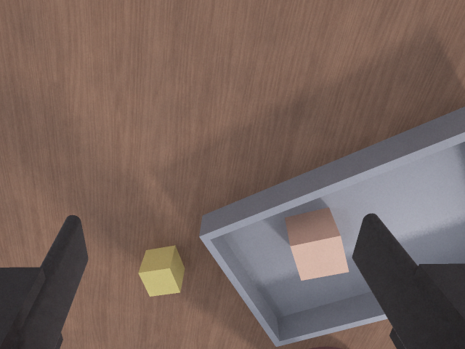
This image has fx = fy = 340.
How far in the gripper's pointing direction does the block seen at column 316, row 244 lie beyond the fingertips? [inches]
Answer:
4.2 in ahead.
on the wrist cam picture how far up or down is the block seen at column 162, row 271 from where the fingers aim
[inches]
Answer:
About 5.7 in down.
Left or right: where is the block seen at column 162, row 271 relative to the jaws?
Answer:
left
